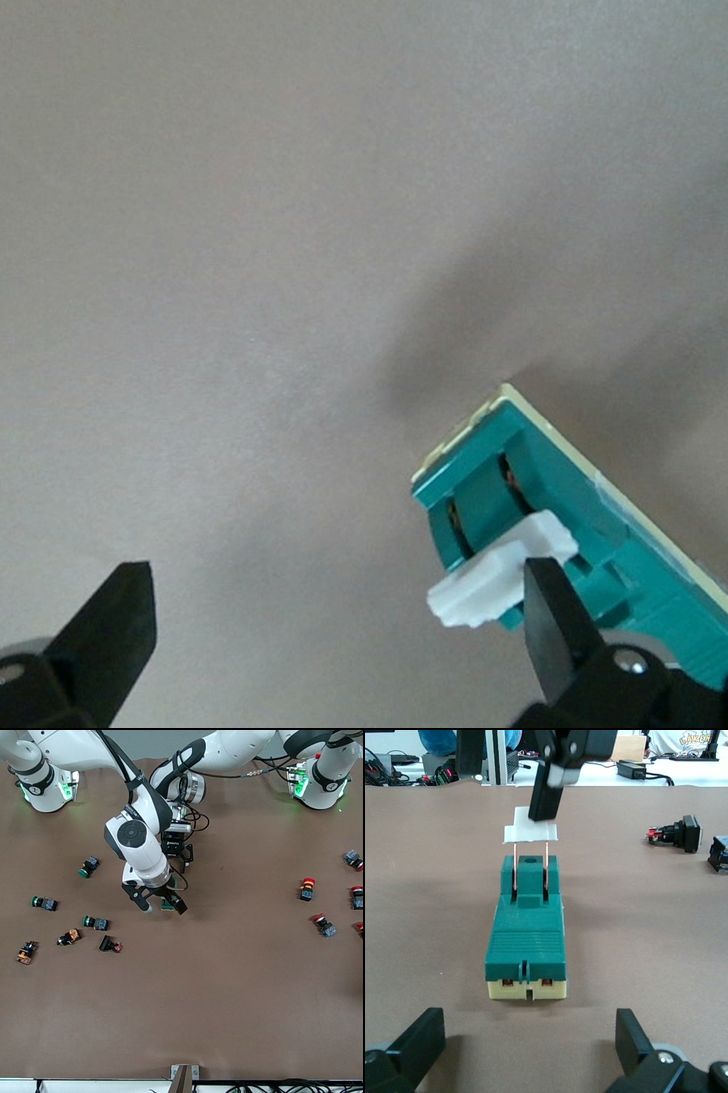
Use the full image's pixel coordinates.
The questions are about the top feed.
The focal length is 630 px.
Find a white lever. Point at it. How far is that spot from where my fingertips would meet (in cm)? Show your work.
Where the fingertips would meet: at (338, 570), depth ≈ 16.4 cm
White lever: at (493, 579), depth ≈ 16.7 cm
Ahead = object depth - fingertip depth = 16.7 - 16.4 = 0.3 cm
Right of the fingertips ≈ 4.1 cm
Down from the fingertips ≈ 0.4 cm
Total distance = √(ahead² + right² + down²) = √(0.3² + 4.1² + 0.4²) = 4.1 cm
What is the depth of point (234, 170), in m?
0.218
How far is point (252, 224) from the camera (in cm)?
22.1
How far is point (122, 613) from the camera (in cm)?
13.1
